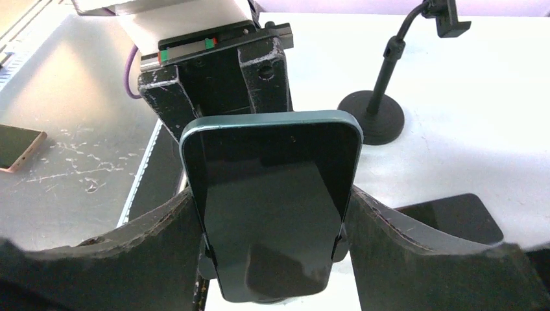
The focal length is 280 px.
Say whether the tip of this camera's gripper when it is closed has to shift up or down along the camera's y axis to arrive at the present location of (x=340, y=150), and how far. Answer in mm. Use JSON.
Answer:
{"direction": "up", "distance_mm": 20}

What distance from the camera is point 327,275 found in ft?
0.554

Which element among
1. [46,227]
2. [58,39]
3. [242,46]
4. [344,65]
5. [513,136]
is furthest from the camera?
[58,39]

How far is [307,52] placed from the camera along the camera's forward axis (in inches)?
22.86

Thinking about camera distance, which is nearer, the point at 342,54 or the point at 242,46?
the point at 242,46

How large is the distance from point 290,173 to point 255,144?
0.82 inches

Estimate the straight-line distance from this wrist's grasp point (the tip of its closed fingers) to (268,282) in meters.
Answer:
0.061

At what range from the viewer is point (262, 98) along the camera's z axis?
0.143 m

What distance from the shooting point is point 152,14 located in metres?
0.125

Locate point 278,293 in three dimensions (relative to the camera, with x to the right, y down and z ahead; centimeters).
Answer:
(0.1, 8.6, 17.5)

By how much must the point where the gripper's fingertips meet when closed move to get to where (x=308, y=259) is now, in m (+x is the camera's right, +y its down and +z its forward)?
(0.018, 0.040, 0.006)

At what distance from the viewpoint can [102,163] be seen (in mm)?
439

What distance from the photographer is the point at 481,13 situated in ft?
2.175

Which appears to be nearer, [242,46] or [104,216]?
[242,46]

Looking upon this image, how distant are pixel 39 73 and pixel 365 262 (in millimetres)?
728

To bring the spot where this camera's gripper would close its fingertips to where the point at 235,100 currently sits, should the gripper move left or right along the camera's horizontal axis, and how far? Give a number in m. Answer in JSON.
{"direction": "left", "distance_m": 0.024}

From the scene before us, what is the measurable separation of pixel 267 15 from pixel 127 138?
432mm

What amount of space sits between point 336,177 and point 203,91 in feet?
0.281

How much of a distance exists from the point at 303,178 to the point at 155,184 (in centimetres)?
35.5

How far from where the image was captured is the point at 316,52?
0.580 meters

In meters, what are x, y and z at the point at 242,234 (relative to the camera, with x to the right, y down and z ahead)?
(-0.017, 0.038, 0.137)

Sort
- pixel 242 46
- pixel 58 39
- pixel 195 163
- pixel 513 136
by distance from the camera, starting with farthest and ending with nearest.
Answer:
pixel 58 39
pixel 513 136
pixel 242 46
pixel 195 163

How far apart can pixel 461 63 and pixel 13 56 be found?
37.01 inches

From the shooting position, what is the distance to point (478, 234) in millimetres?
353

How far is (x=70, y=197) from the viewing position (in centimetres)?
40.7

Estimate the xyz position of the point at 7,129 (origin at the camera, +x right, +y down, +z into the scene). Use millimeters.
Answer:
(-454, -45, 465)
